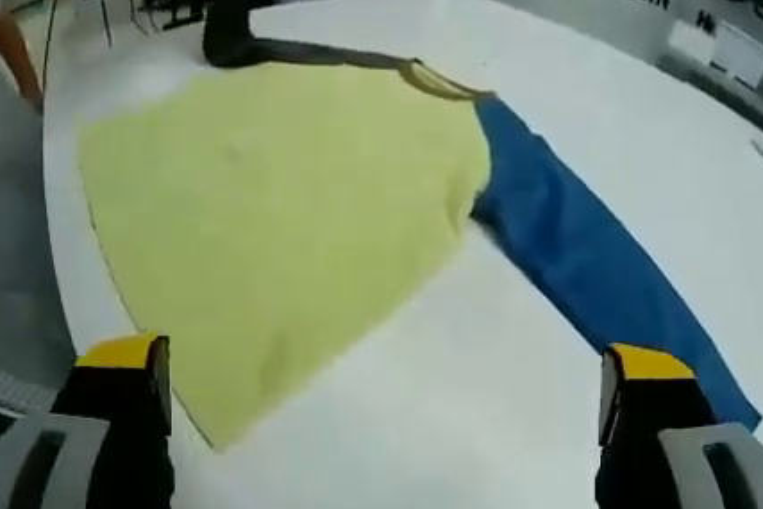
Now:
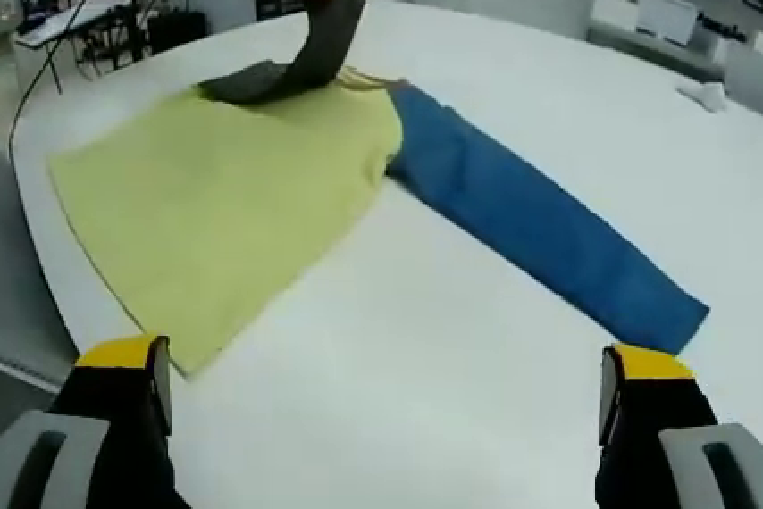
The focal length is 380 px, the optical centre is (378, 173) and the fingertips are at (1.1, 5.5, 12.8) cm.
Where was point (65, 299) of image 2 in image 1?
[70, 301]
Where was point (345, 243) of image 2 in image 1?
[418, 301]
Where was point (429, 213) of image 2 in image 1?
[514, 274]
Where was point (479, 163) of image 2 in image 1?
[570, 211]
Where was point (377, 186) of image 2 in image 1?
[460, 229]
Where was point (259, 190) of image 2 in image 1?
[322, 209]
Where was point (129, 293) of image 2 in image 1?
[151, 321]
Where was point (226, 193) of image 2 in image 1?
[281, 207]
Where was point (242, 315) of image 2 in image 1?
[287, 380]
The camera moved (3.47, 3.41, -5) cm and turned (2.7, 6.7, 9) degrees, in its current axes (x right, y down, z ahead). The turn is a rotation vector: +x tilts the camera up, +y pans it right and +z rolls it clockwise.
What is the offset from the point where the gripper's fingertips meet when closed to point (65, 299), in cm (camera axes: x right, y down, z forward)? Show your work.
Match in image 1: (70, 301)
Lens distortion: too large to triangulate
Estimated depth: about 19.8 cm
Right of the camera: about -23.3 cm
Down from the camera: about 9.4 cm
From the fingertips = (right, down, depth) - fingertips = (-23.3, 9.4, 19.8) - (1.1, 5.5, 12.8) = (-24.4, 3.9, 7.0) cm
Would closing now pinch that exact spot? no
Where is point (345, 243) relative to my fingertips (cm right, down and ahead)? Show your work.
Match in image 1: (418, 301)
Lens distortion: small
Without the rotation = (418, 301) rotated by (-2.7, -6.7, -9) degrees = (395, 316)
Shift in y = 316 - 243 = 73 px
Pixels from centre = 316 - 173 = 143 px
Depth = (focal length * move down - pixels from centre * move ahead) / shift = (380 * 3.41 - 143 * (-5)) / 73 = (1295.8 - (-715)) / 73 = 2010.8 / 73 = 27.5 cm
Right of the camera = (x - centre x) * depth / focal length = (345 - 378) * 27.5 / 380 = -2.4 cm
Down from the camera = (y - centre y) * depth / focal length = (243 - 173) * 27.5 / 380 = 5.1 cm
From the fingertips = (right, down, depth) - fingertips = (-2.4, 5.1, 27.5) - (1.1, 5.5, 12.8) = (-3.5, -0.4, 14.7) cm
Would closing now pinch that exact spot? no
